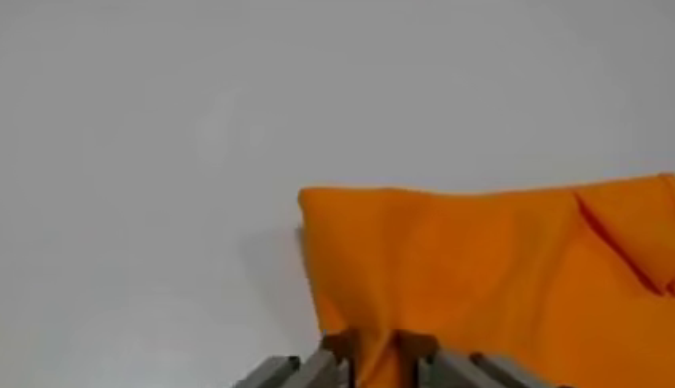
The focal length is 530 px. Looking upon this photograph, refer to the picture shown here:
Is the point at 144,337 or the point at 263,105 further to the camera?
the point at 263,105

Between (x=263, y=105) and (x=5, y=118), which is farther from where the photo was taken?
(x=263, y=105)

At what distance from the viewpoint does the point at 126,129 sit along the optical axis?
11.79 inches

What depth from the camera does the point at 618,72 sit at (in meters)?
0.469

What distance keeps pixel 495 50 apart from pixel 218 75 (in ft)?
0.780

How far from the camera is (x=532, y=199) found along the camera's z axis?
0.305 m

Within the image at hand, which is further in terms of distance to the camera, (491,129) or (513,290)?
(491,129)

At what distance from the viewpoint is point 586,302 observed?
277 mm

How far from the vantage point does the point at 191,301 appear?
0.237m

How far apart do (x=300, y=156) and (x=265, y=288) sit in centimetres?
9.4

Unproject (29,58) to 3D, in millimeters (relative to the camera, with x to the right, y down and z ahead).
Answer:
(-184, -81, 321)

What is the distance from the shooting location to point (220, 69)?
13.90 inches

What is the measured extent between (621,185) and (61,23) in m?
0.382

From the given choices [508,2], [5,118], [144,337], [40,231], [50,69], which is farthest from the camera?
[508,2]

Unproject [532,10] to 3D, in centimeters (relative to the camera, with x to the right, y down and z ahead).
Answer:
(19.0, -17.8, 51.5)

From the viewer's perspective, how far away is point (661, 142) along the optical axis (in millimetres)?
408

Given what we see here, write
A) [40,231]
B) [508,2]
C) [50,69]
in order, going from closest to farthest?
[40,231]
[50,69]
[508,2]

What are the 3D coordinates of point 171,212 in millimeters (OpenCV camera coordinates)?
(-84, 10, 267)

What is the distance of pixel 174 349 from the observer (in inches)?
8.67

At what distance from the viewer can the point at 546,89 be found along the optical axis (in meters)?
0.422

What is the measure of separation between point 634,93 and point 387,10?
0.225 meters

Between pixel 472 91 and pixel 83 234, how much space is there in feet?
0.930

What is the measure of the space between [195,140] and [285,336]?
0.131 meters
